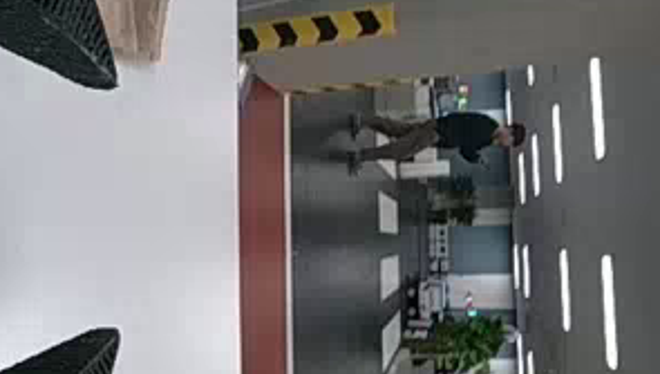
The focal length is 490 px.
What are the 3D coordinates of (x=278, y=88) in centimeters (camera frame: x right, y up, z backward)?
(-30.7, 57.7, -287.0)

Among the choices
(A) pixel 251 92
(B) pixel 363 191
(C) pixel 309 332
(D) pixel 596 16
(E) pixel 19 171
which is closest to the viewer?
(E) pixel 19 171

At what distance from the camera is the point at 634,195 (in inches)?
191.96

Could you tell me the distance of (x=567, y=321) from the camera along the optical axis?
24.957 feet

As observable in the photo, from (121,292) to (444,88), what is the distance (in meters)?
10.99

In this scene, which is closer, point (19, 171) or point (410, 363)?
point (19, 171)

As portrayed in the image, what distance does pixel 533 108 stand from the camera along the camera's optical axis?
33.530ft

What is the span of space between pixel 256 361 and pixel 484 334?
23.809 ft

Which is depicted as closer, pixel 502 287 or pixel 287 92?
pixel 287 92

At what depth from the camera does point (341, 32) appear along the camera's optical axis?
217.0 cm

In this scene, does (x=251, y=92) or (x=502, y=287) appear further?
(x=502, y=287)

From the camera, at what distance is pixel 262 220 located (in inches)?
107.28

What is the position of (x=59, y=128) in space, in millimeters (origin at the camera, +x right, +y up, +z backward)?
(-164, 35, -288)

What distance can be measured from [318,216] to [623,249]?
348.1 cm

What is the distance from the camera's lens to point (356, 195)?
17.277ft

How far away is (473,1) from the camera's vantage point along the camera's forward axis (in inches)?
78.69

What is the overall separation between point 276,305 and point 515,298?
31.669 ft

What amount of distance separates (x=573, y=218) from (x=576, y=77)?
6.632 ft

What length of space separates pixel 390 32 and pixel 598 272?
5279mm

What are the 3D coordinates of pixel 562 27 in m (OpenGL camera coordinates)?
(1.020, 0.698, -2.199)

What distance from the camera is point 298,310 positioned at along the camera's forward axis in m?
3.23

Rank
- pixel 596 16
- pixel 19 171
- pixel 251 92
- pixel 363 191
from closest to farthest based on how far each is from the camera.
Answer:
1. pixel 19 171
2. pixel 596 16
3. pixel 251 92
4. pixel 363 191

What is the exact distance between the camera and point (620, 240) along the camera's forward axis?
5293 millimetres
